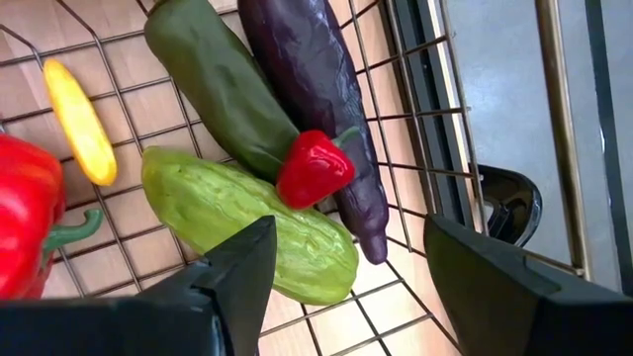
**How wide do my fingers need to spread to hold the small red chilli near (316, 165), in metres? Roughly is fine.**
Around 0.04 metres across.

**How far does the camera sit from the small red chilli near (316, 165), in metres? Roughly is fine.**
It's roughly 0.14 metres from the lens.

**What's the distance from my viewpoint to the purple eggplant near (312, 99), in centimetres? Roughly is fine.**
Roughly 16 centimetres from the viewpoint.

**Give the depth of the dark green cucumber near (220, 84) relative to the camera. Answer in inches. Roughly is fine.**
Looks like 6 inches.

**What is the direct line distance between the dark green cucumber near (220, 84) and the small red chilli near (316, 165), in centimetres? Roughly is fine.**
Around 6 centimetres.

